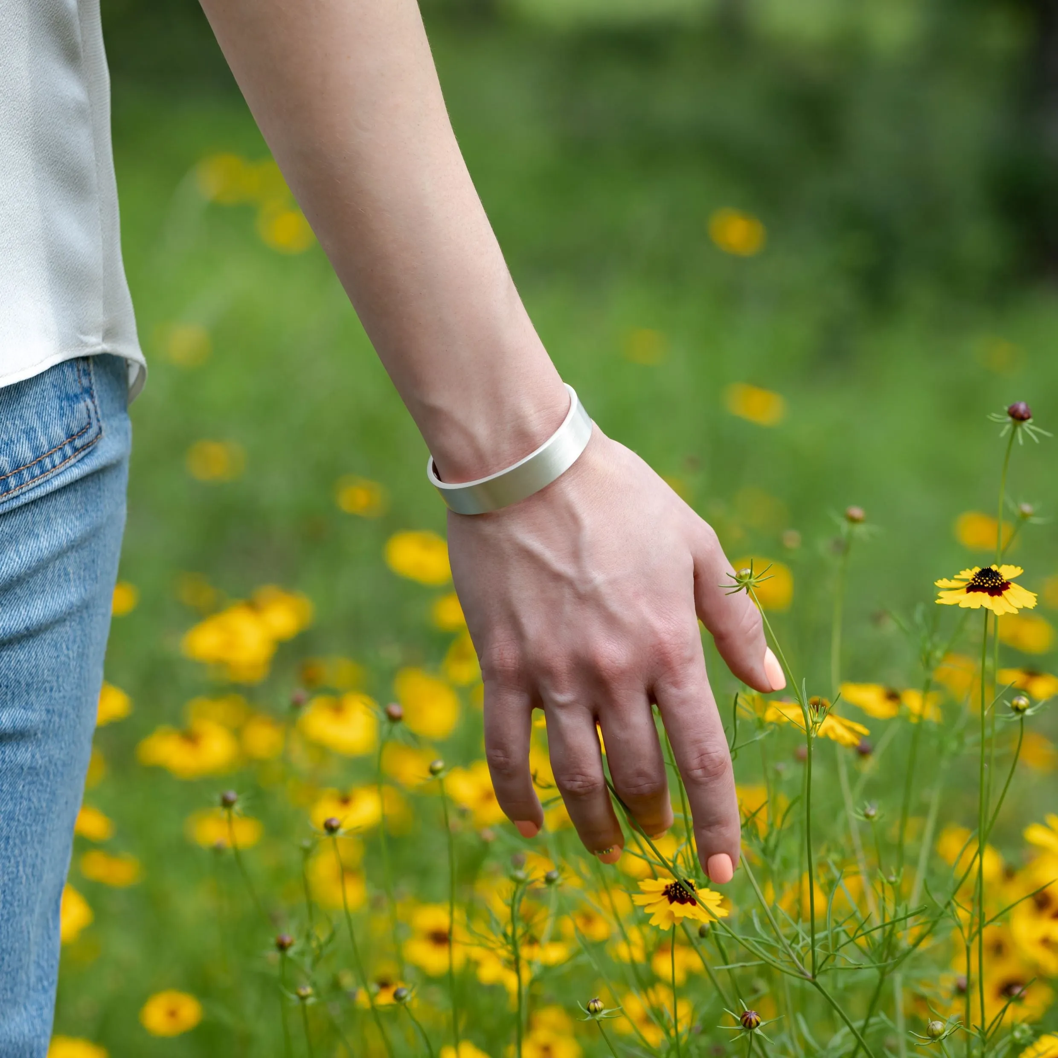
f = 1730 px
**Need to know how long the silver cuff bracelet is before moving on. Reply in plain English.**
Estimated 5.6 cm.

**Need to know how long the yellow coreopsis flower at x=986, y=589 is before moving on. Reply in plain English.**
Estimated 3.8 cm.

